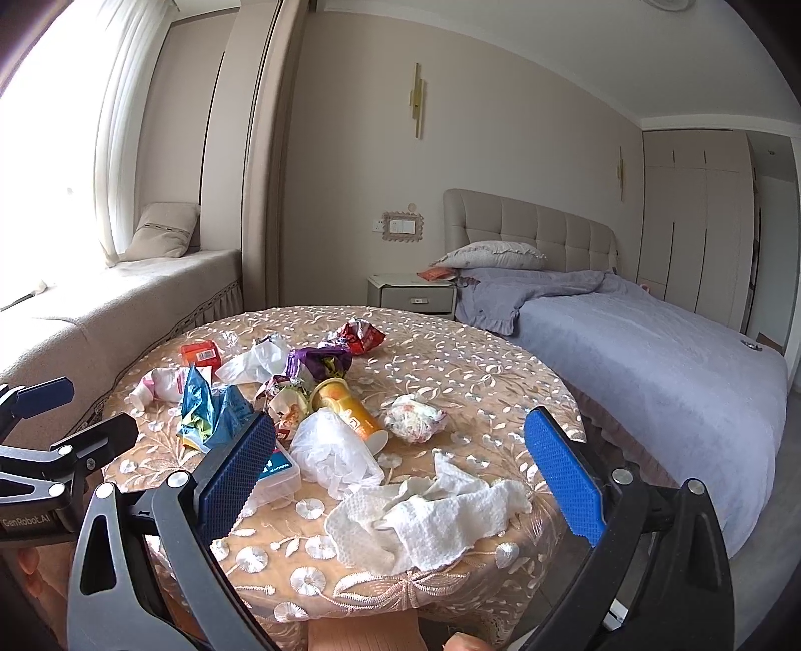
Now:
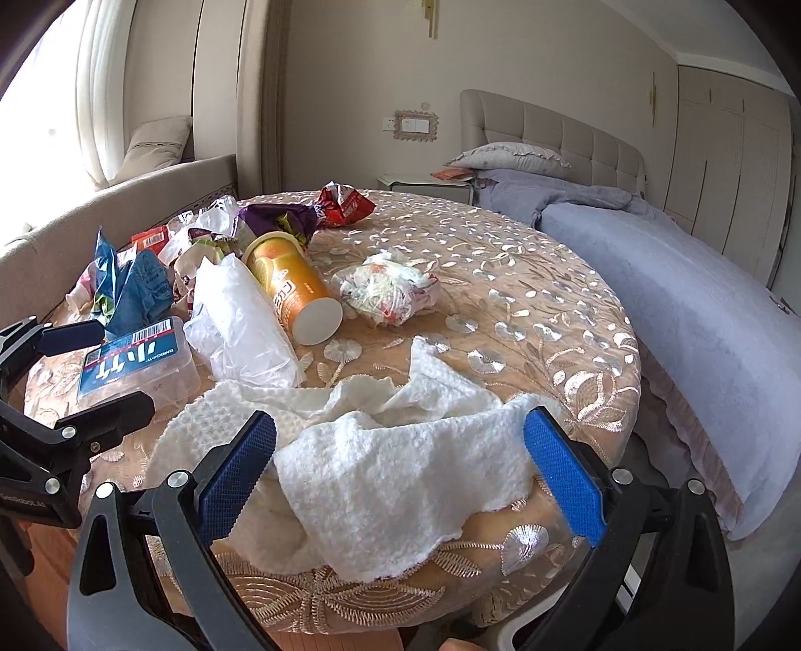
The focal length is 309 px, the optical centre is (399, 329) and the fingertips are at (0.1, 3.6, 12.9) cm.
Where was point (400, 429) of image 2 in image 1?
[443, 500]
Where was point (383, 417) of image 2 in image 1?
[426, 496]
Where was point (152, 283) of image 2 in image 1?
[239, 412]
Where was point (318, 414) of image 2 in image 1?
[396, 498]
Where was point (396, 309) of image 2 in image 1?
[422, 434]
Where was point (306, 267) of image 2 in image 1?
[361, 406]
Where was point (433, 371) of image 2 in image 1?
[450, 471]
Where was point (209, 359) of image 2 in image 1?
[312, 470]
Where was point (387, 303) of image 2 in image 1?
[416, 430]
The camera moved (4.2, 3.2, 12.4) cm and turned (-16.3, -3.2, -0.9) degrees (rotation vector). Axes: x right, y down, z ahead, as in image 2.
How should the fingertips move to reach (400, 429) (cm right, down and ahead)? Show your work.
Match in image 1: (443, 500)
Lens distortion: too large to triangulate
Depth ≈ 9.5 cm
Right of the camera = (x − centre x) × depth / focal length = (400 − 399) × 9.5 / 309 = 0.0 cm
Down from the camera = (y − centre y) × depth / focal length = (429 − 329) × 9.5 / 309 = 3.1 cm
From the fingertips = (right, down, depth) − fingertips = (0.0, 3.1, 9.5) − (0.1, 3.6, 12.9) = (-0.1, -0.5, -3.4) cm
Between the fingers? maybe
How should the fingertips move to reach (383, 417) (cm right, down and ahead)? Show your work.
Match in image 1: (426, 496)
Lens distortion: too large to triangulate
Depth ≈ 12.9 cm
Right of the camera = (x − centre x) × depth / focal length = (383 − 399) × 12.9 / 309 = -0.7 cm
Down from the camera = (y − centre y) × depth / focal length = (417 − 329) × 12.9 / 309 = 3.7 cm
From the fingertips = (right, down, depth) − fingertips = (-0.7, 3.7, 12.9) − (0.1, 3.6, 12.9) = (-0.8, 0.1, 0.0) cm
Between the fingers? yes
